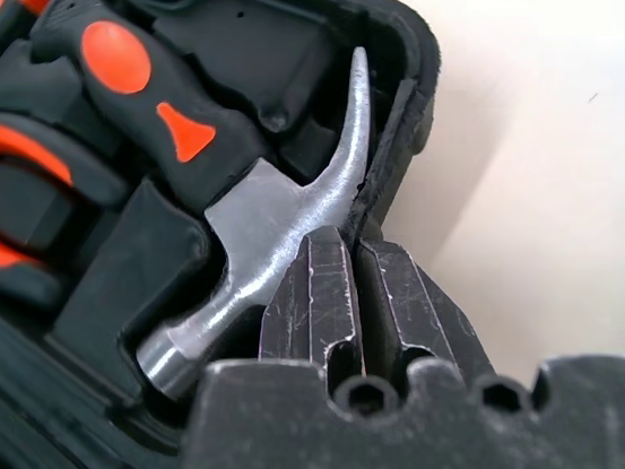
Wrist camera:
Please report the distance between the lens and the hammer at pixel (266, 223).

Approximately 11.1 cm

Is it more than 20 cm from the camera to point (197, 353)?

No

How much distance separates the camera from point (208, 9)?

Approximately 14.6 cm

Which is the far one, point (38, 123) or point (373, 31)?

Point (38, 123)

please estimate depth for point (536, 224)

Approximately 13.0 cm

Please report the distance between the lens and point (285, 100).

Approximately 12.8 cm

